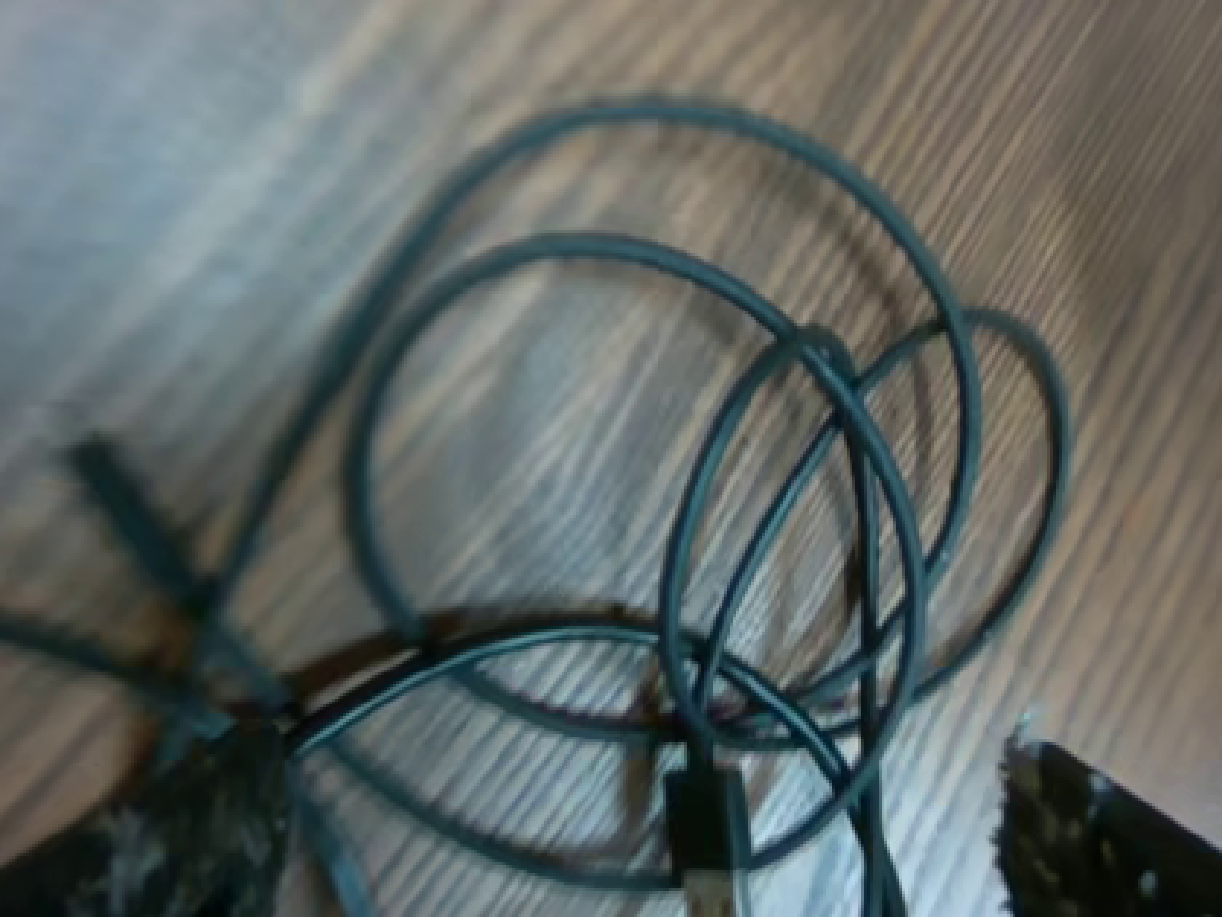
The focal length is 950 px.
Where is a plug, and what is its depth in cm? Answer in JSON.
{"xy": [705, 799], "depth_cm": 17.7}
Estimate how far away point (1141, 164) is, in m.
0.22
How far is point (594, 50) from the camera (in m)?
0.17
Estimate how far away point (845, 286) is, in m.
0.20
